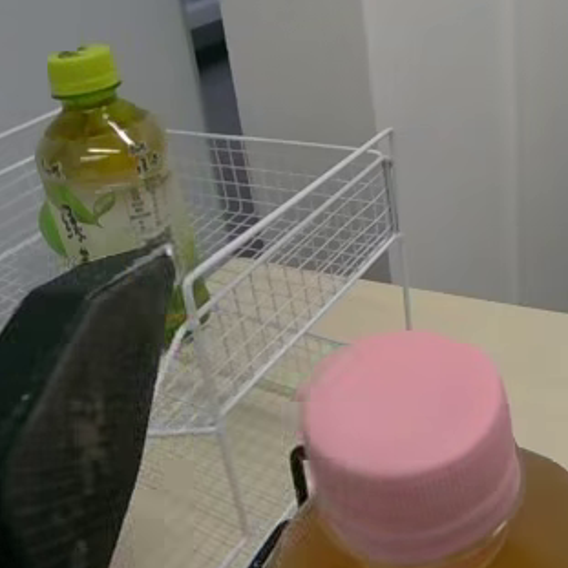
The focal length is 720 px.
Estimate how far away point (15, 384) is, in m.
0.06
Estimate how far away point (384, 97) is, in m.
0.72
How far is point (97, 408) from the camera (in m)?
0.07
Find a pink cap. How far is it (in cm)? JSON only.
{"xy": [408, 415], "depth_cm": 8.8}
